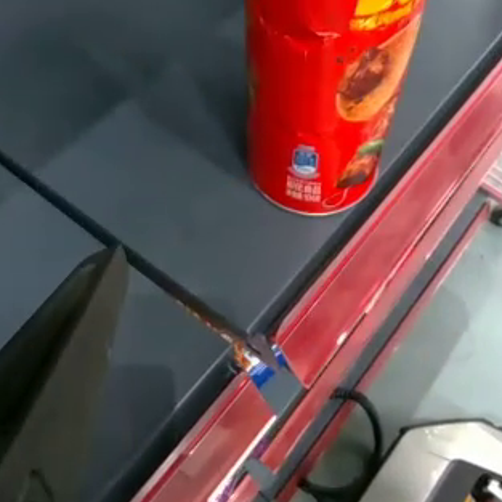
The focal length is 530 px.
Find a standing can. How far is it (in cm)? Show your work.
Pixel: (327, 105)
Edge pixels: (249, 104), (396, 104)
Span in the image = 396 - 249 = 147 px
Actual span ≈ 5.9 cm
Depth = focal length · actual span / span in the image = 530 · 5.9 / 147 = 21.3 cm
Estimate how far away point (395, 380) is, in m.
1.156
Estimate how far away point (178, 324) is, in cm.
22.2
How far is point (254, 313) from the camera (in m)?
0.225
